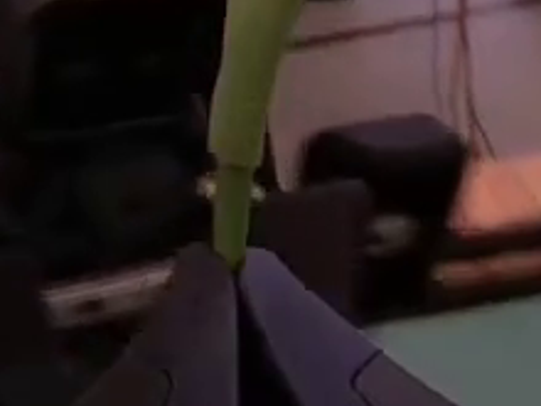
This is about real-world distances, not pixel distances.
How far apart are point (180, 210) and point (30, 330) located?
49 millimetres

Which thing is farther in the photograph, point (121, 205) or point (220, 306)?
point (121, 205)

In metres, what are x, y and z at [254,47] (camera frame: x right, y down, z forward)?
(-0.002, -0.019, 0.097)

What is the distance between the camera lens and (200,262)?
4.02 inches

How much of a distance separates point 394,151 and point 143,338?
0.425 feet

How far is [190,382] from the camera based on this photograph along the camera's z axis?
0.228ft

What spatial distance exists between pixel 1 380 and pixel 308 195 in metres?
0.076

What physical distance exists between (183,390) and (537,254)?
67.5 centimetres

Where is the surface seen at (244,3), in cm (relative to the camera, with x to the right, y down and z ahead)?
(-0.3, -2.4, 9.6)

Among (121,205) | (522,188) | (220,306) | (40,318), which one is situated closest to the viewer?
(220,306)

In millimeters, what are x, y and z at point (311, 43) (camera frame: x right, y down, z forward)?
(137, -572, 2878)

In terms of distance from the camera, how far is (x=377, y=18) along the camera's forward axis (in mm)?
2923

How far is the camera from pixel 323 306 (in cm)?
9.0

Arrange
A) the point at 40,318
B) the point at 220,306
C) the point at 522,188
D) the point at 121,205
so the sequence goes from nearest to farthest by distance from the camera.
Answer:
the point at 220,306 < the point at 40,318 < the point at 121,205 < the point at 522,188

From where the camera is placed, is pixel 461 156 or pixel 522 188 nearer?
pixel 461 156

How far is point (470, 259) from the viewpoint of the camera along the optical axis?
2.339 feet

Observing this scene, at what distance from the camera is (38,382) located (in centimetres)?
14.7

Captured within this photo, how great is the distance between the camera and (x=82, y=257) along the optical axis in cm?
18.1

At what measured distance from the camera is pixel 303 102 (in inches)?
101.97

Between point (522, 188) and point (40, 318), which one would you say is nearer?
point (40, 318)

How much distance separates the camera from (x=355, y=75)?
267.5cm

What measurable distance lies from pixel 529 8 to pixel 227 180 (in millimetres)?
2888

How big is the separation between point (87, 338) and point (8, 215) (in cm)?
3.6
